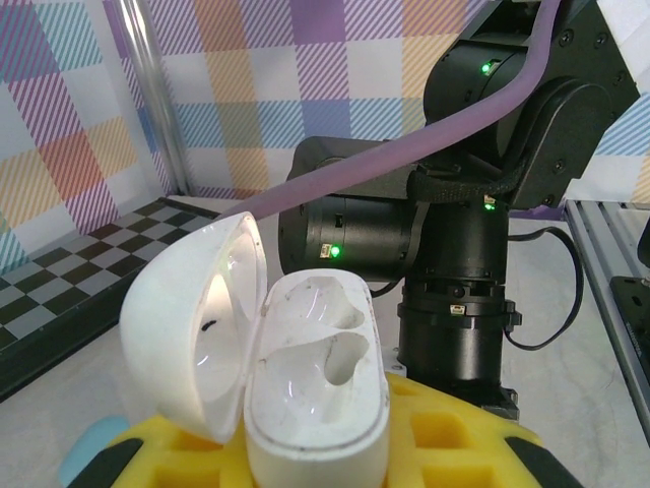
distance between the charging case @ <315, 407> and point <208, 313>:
2.0cm.
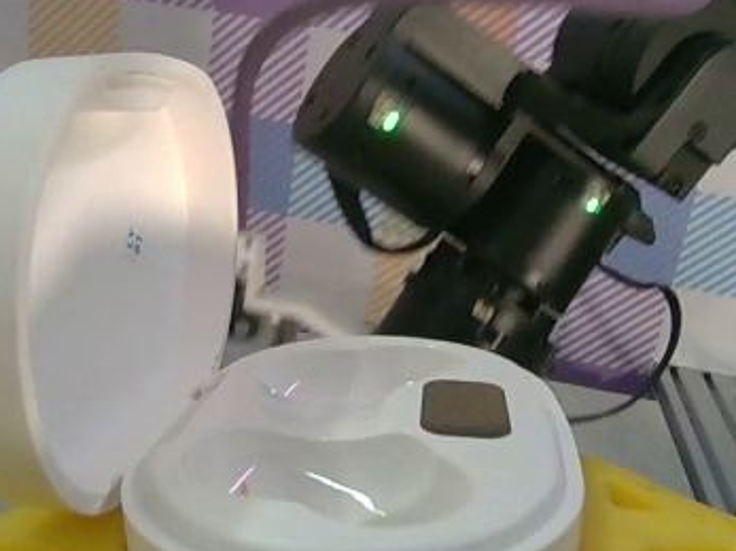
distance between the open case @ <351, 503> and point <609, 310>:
72.9cm.
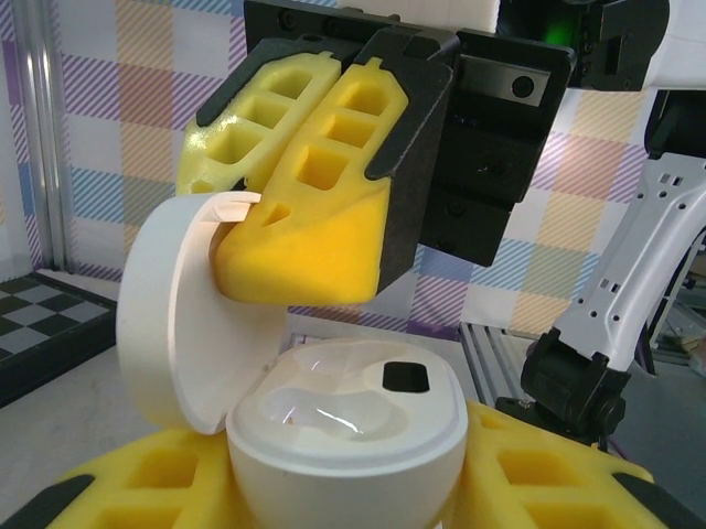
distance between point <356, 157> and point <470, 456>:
5.9cm.
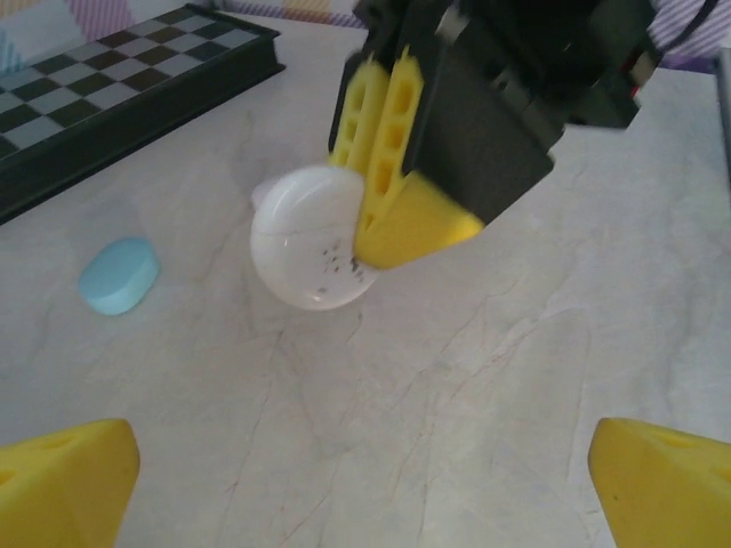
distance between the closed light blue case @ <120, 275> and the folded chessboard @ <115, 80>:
27.0cm.
